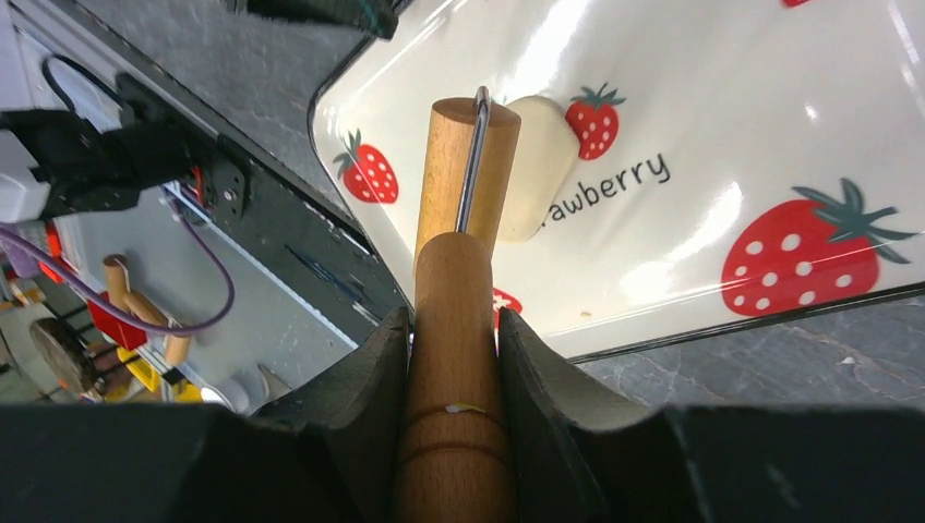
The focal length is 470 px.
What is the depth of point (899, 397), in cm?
25.6
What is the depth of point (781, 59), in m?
0.22
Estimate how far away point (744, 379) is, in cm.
29.6
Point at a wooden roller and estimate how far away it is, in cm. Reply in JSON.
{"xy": [454, 479], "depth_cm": 9.2}
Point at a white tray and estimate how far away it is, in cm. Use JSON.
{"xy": [772, 87], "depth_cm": 22.2}
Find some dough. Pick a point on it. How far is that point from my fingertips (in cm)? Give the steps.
Where the fingertips would meet: pixel (456, 317), depth ≈ 14.9 cm
Dough: pixel (548, 144), depth ≈ 28.6 cm
Ahead = object depth − fingertip depth = 28.6 − 14.9 = 13.7 cm
Right of the fingertips ≈ 5.4 cm
Down from the fingertips ≈ -9.0 cm
Total distance = √(ahead² + right² + down²) = √(13.7² + 5.4² + (-9.0)²) = 17.3 cm
